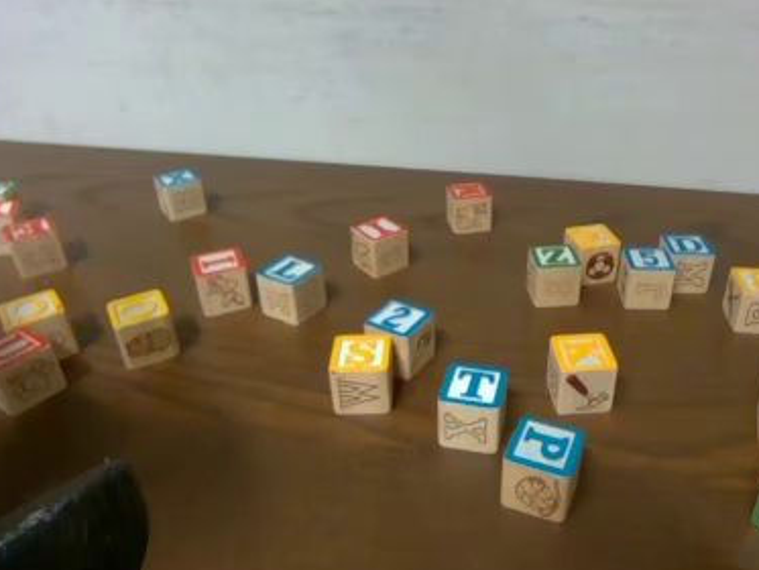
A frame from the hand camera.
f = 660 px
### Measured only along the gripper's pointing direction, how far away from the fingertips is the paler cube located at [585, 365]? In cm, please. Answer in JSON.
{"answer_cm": 22.1}

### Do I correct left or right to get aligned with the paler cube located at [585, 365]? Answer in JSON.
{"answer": "right"}

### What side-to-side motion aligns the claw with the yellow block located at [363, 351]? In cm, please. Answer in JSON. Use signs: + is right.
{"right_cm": -5.8}

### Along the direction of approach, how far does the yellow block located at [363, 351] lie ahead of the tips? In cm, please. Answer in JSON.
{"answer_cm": 22.7}

